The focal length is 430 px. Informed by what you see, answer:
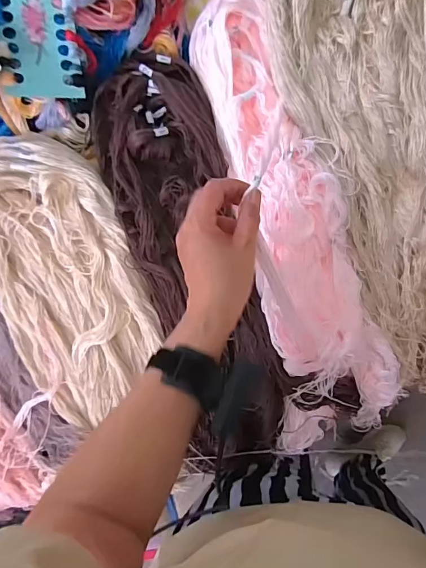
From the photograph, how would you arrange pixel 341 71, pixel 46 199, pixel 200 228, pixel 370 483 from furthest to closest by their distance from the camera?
pixel 370 483
pixel 46 199
pixel 341 71
pixel 200 228

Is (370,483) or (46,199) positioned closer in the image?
(46,199)

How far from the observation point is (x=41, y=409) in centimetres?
54.8

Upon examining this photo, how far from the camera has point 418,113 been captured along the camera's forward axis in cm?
43.1

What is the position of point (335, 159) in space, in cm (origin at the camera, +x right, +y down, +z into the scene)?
(13.9, -13.6, 47.6)

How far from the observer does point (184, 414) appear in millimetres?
344

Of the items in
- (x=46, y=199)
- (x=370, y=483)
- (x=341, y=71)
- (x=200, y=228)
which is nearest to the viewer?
(x=200, y=228)

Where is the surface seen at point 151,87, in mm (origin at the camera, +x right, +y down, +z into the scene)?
(-61, -210, 507)

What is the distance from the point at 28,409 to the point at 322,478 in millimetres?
944

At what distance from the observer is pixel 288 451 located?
508 mm

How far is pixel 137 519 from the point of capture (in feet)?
1.002

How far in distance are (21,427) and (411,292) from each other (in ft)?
1.651

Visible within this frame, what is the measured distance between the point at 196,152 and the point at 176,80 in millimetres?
81

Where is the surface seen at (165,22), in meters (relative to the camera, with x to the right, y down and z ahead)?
(-0.047, -0.285, 0.520)

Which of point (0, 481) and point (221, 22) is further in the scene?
point (0, 481)

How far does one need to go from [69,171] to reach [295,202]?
255mm

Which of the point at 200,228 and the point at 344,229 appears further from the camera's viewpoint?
the point at 344,229

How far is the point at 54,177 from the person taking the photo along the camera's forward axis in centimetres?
52.4

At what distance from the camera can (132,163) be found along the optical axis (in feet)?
1.650

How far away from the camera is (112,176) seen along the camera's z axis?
1.699ft

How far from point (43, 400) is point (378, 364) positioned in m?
0.406

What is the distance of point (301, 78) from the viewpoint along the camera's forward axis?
18.70 inches

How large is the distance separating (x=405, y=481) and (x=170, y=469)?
1.134 m
